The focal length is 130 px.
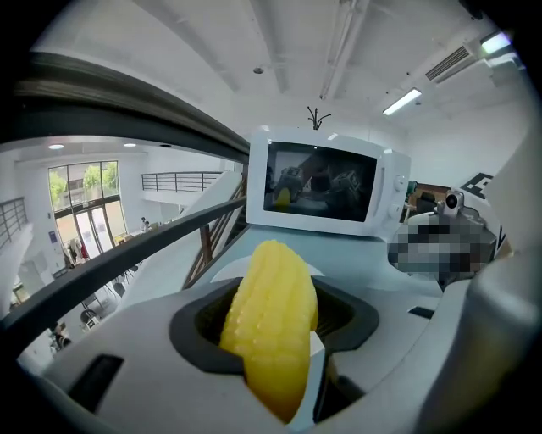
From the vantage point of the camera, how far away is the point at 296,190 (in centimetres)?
28.9

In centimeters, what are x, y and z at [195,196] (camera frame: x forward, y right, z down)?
(441.2, -292.7, -74.0)

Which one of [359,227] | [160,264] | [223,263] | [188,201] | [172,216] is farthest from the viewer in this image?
[172,216]

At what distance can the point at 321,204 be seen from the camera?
0.292 m

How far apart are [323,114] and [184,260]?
15.974ft

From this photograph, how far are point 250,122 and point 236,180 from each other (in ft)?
6.454

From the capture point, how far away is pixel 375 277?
180mm

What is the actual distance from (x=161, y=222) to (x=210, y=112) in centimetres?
642.9

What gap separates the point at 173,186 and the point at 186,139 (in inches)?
239.79

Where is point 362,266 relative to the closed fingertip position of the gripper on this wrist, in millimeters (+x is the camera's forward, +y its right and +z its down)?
(100, 169, 46)

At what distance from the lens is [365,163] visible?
248 millimetres

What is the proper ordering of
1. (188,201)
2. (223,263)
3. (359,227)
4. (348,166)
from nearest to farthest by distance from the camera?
(223,263)
(348,166)
(359,227)
(188,201)

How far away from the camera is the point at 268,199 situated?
0.983ft

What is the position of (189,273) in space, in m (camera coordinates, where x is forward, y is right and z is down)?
(1.766, -1.348, 0.940)

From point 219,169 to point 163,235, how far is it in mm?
4557

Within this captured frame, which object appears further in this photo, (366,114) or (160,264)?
(366,114)

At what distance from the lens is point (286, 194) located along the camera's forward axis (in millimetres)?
293

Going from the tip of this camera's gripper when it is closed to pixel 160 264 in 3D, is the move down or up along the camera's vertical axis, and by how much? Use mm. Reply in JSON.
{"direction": "down", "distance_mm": 622}

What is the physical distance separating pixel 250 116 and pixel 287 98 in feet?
4.185

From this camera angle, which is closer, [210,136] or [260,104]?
[210,136]

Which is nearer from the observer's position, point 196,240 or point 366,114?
point 196,240

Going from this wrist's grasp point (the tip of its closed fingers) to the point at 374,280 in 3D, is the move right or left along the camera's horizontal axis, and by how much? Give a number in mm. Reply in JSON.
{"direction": "right", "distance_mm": 170}

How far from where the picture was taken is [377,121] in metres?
2.675

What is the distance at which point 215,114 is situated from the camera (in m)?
3.541

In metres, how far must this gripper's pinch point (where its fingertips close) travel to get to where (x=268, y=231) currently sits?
0.220

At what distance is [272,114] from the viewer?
330.0 cm

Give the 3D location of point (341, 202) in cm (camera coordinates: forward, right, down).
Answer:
(28.3, 16.6, -3.2)
